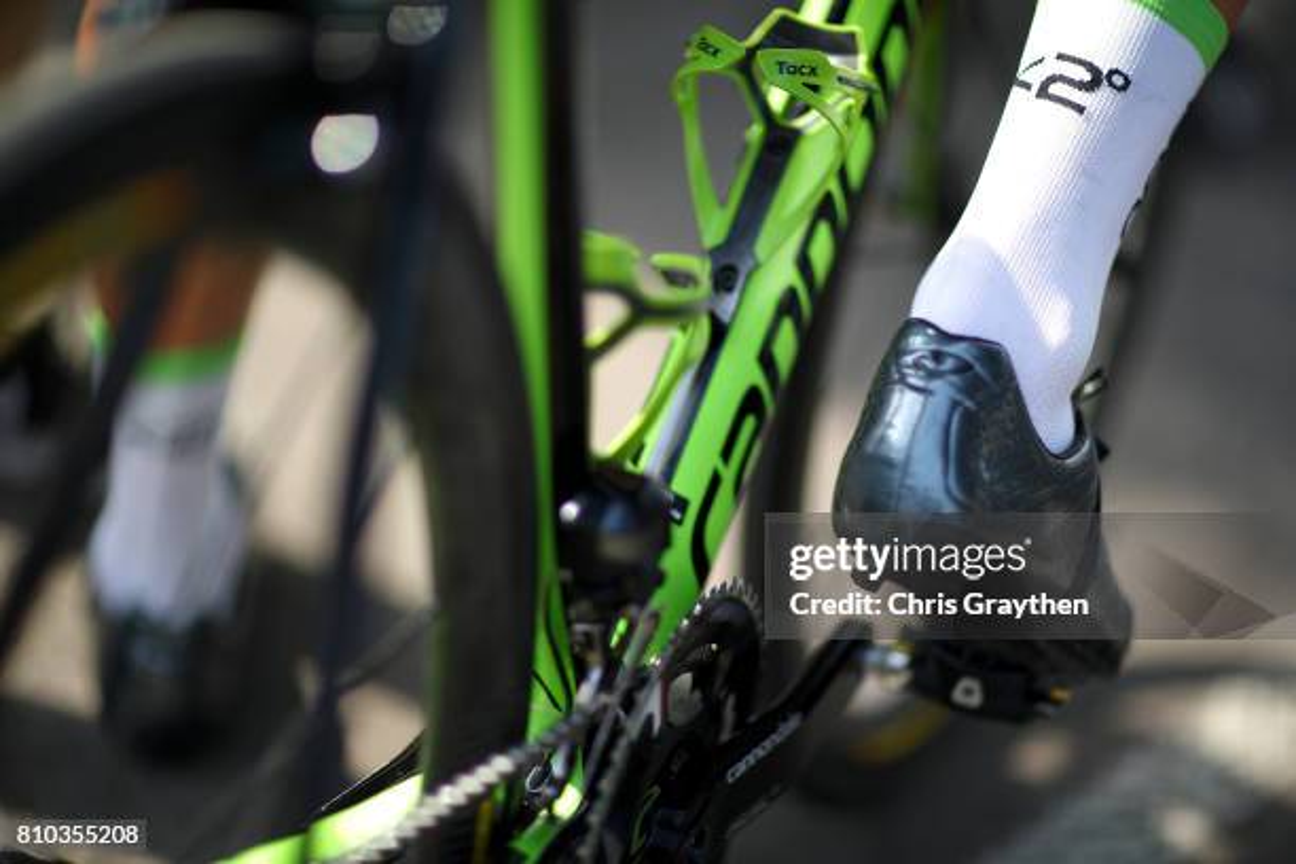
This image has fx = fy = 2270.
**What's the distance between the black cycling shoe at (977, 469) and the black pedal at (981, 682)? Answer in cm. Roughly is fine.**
About 18cm apart.

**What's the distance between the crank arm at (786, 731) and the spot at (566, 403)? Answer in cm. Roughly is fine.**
About 20cm apart.

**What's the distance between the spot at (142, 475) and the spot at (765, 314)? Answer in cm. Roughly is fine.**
About 39cm apart.

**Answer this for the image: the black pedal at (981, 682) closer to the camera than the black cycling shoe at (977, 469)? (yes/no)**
No

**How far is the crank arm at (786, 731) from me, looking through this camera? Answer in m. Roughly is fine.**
Roughly 0.98m.

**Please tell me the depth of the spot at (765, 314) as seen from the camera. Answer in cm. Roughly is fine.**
I'd say 98cm.

